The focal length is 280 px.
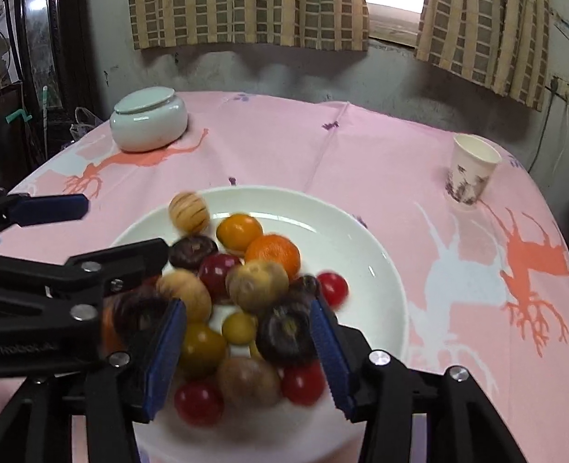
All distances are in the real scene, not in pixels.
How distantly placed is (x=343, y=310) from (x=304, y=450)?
0.118 m

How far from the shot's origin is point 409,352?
20.0 cm

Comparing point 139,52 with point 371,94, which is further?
point 139,52

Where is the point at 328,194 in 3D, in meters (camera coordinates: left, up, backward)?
(-0.053, 0.045, -0.337)

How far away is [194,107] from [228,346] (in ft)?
1.682

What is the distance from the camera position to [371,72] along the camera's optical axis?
32.62 inches

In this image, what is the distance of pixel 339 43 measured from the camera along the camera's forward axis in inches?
28.09

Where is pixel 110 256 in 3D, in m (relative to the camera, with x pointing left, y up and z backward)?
(0.068, -0.010, -0.097)

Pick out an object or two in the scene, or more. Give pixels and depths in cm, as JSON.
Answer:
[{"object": "yellow-brown fruit", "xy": [258, 284], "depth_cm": 18.2}, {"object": "white plate", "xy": [369, 254], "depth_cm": 24.0}, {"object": "paper cup", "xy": [473, 173], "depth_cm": 29.1}, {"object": "white lidded jar", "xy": [149, 125], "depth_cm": 38.2}, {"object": "tan striped fruit", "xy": [188, 213], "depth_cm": 24.0}]

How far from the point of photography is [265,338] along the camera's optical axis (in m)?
0.154

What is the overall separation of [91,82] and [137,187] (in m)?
1.289

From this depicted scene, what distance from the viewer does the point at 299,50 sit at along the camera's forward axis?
2.789 feet

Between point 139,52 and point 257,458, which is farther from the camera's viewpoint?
point 139,52

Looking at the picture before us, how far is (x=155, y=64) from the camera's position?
100.9 centimetres

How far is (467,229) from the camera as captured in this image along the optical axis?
11.71 inches

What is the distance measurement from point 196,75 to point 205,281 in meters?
1.099

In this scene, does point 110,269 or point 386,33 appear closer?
point 110,269

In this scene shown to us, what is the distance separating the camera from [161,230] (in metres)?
0.258
